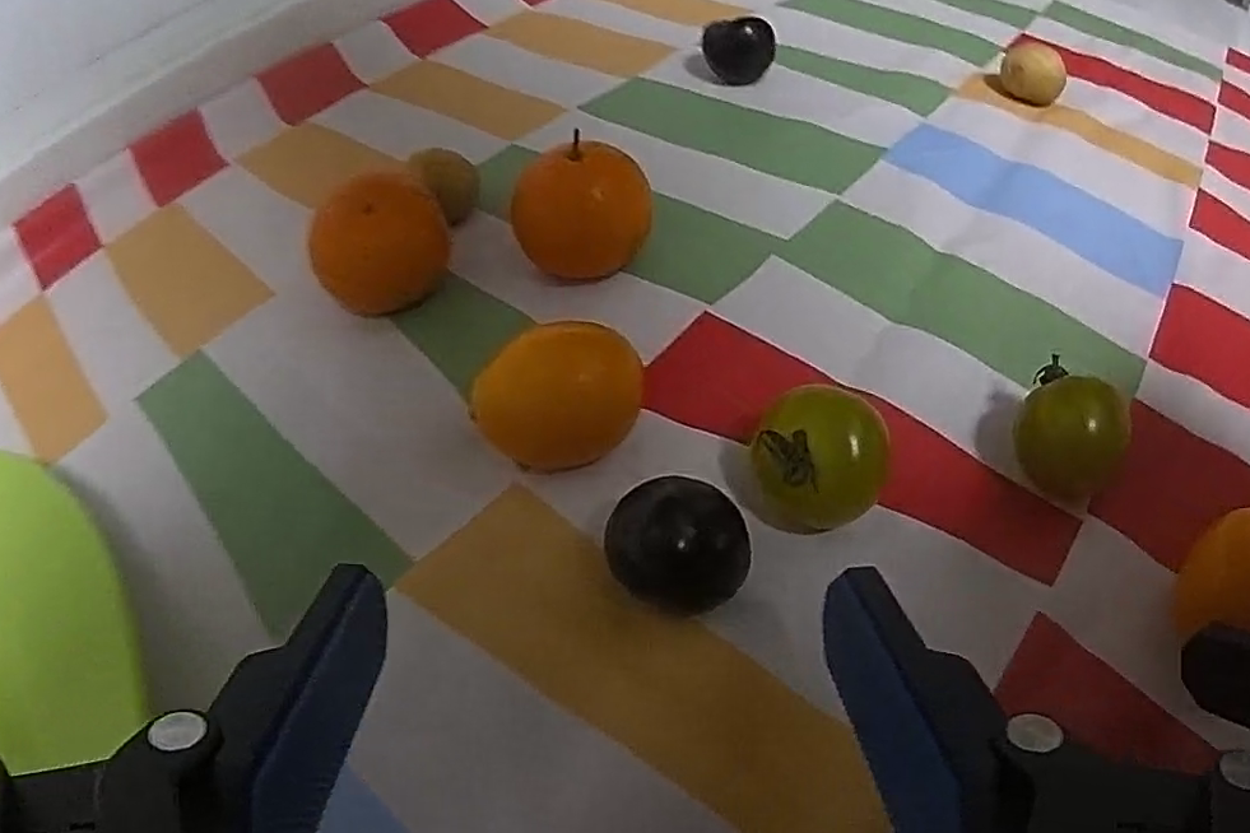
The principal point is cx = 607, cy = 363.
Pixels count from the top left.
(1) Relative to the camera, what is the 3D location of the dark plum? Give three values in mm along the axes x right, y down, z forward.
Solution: (13, 30, 137)
